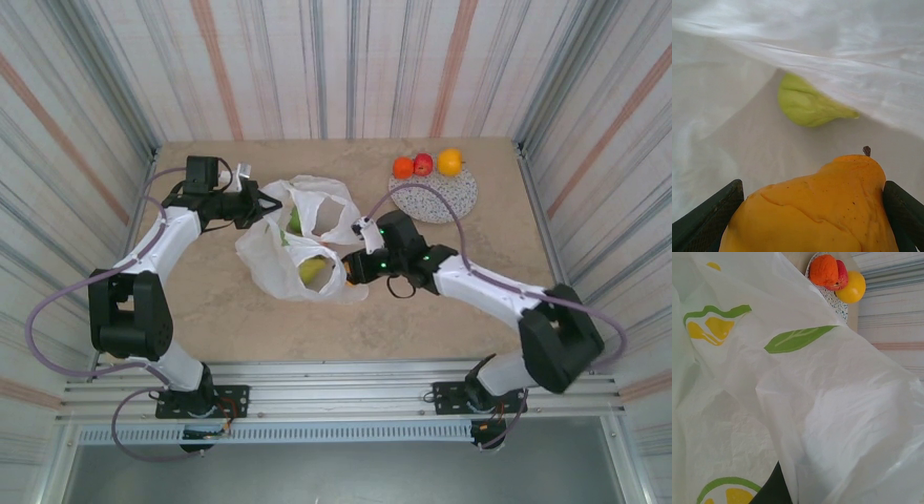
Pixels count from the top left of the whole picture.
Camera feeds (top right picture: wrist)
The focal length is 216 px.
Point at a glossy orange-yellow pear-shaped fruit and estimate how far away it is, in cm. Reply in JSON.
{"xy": [812, 222], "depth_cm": 7.0}
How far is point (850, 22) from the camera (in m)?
0.268
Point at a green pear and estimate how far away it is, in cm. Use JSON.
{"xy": [809, 106], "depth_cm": 19.6}
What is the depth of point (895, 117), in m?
0.209
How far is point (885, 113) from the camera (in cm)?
21.5
